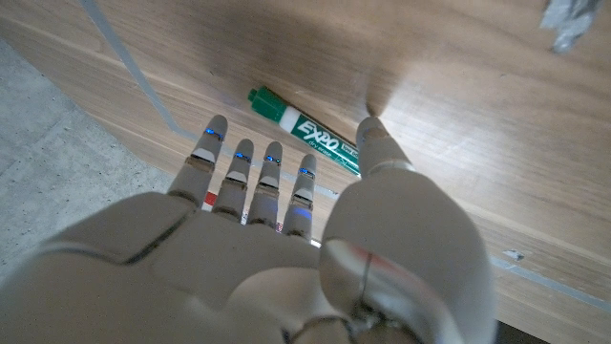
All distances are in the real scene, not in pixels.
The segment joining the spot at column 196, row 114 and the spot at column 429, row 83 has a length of 21.8 centimetres.
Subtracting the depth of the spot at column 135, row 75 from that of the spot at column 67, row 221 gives 20.5 centimetres.
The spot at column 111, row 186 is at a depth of 48.3 centimetres.
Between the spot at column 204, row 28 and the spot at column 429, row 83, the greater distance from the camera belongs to the spot at column 204, row 28.
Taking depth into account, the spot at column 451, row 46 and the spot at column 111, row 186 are 63.8 centimetres apart.
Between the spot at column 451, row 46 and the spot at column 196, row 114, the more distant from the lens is the spot at column 196, row 114.
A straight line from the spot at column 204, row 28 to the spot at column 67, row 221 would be 52.1 centimetres long.
